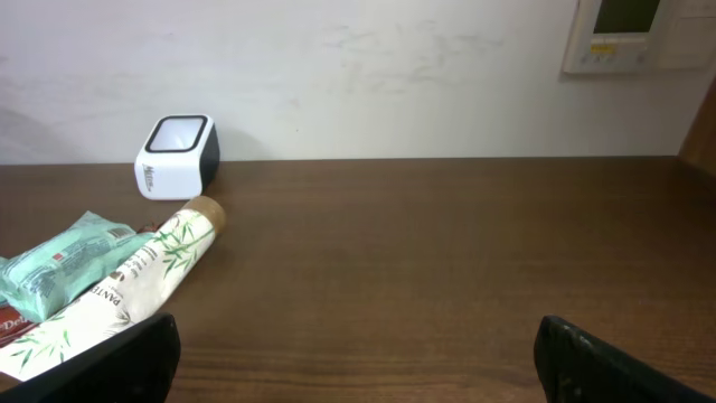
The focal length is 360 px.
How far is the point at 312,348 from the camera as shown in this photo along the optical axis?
11.50 inches

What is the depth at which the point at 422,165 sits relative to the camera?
1.991 ft

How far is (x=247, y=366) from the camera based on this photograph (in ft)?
0.914

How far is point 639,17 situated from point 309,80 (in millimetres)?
491

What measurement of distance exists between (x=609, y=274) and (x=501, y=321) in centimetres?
14.3

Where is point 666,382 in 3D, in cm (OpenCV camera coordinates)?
(5.3, 3.1, 6.1)

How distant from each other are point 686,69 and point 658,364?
0.523 metres

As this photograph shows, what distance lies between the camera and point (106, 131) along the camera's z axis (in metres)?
0.609

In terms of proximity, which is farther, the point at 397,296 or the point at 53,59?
the point at 53,59

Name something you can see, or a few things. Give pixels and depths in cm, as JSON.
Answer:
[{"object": "teal packet", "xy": [62, 265], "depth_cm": 29.5}, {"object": "wall panel", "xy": [632, 33], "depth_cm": 53.0}, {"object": "white barcode scanner", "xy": [175, 156], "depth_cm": 49.4}]

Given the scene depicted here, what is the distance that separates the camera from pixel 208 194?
1.733 ft

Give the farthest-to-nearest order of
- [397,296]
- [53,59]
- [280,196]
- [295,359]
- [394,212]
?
1. [53,59]
2. [280,196]
3. [394,212]
4. [397,296]
5. [295,359]

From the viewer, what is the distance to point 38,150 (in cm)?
62.6

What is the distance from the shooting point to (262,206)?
0.497m

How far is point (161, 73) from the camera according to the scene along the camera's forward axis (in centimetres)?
56.4

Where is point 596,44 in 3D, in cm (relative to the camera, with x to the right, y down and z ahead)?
(36.2, -23.3, 53.7)

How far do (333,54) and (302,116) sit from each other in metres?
0.111

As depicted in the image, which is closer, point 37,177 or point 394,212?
point 394,212
